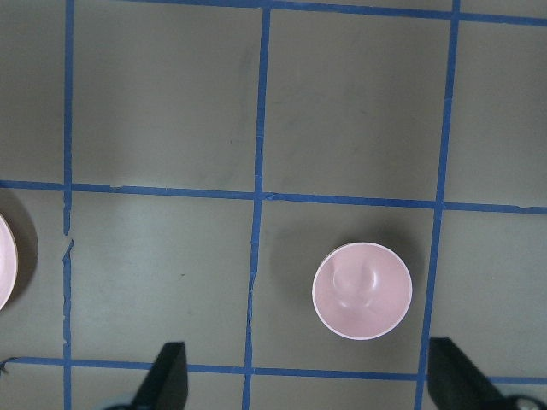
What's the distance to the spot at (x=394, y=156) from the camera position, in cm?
51.1 centimeters
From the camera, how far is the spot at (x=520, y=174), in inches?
20.3 inches
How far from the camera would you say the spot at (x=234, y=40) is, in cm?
49.1 centimeters
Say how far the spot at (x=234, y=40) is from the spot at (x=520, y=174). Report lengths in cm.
40.5 centimeters
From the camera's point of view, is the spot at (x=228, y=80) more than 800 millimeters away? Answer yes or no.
no
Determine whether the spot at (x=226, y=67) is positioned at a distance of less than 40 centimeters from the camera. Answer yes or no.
no
